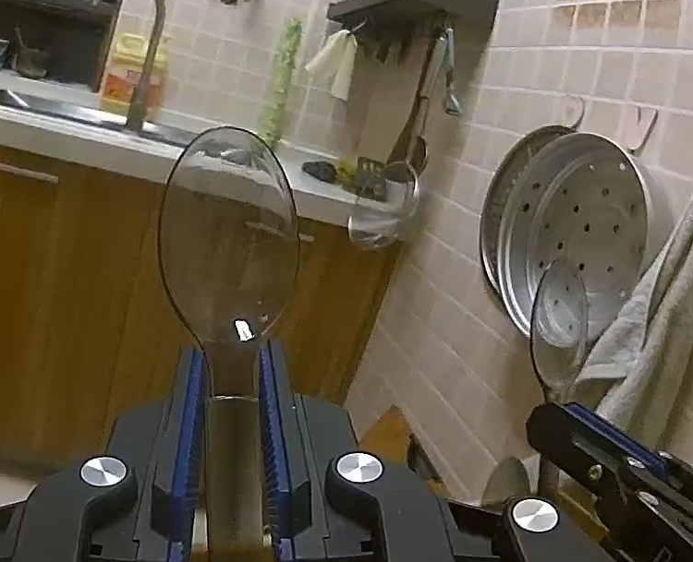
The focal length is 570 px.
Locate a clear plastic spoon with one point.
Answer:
[229,230]

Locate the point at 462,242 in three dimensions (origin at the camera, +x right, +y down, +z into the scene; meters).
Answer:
(0.207, -0.065, 0.995)

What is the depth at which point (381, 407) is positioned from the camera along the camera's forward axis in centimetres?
113.9

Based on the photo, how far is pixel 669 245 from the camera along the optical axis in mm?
525

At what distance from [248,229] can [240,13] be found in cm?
152.1

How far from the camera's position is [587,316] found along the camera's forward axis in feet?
2.211

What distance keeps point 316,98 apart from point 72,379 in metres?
0.932

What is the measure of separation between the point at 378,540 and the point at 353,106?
1.462 m

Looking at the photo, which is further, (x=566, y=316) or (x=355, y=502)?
(x=566, y=316)

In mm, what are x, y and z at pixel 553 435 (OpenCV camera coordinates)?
(77, 56, 193)

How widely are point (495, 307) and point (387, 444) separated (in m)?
0.333

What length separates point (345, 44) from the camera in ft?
3.666

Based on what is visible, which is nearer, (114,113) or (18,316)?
(18,316)

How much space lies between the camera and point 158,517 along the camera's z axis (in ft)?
0.248

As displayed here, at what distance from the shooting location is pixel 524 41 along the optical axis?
0.887 metres

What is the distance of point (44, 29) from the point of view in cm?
132.7

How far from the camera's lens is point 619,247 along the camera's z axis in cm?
65.3

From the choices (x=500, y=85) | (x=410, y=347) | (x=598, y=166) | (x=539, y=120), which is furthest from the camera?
(x=410, y=347)
